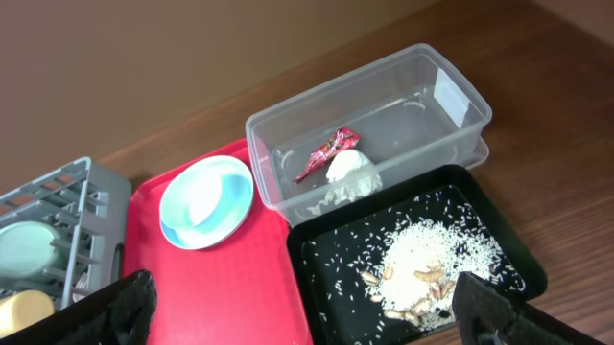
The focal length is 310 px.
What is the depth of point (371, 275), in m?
0.415
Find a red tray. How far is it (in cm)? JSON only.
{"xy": [228, 297], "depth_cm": 45.8}
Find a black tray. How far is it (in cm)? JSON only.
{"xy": [401, 202], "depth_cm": 45.8}
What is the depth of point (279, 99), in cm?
66.2
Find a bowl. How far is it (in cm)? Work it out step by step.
Location: (207, 196)
Edges: (169, 240), (244, 165)
Size in pixels = sqrt((244 - 169)^2 + (240 - 165)^2) = 106 px
True size ≈ 18.1 cm
Distance from the camera = focal length * true size / size in pixels = 310 * 18.1 / 106 = 52.9 cm
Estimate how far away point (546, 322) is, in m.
0.063
